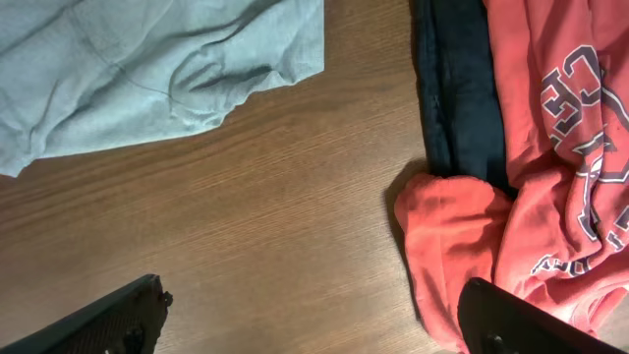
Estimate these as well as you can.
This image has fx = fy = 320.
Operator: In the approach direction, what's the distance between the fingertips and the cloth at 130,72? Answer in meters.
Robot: 0.223 meters
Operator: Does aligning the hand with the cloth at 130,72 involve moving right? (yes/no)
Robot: no
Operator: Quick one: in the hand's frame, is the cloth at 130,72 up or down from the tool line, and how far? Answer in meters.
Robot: up 0.038 meters
